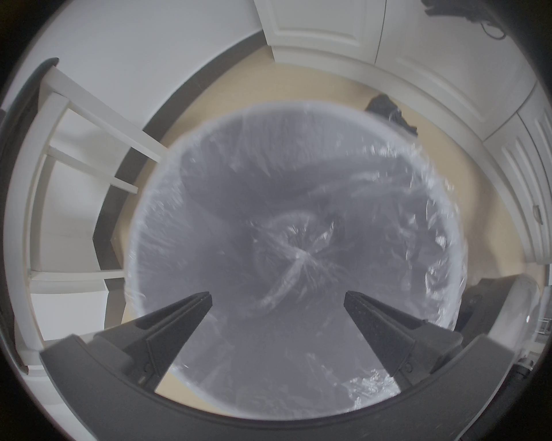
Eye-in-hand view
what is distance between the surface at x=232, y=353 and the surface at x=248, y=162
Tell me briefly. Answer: Looks like 16.4 centimeters.
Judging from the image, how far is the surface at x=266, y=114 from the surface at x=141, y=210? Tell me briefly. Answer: About 11.7 centimeters apart.
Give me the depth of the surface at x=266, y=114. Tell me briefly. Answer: Around 8.7 centimeters.
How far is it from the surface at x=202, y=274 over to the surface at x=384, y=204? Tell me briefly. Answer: Somewhere around 17.5 centimeters.
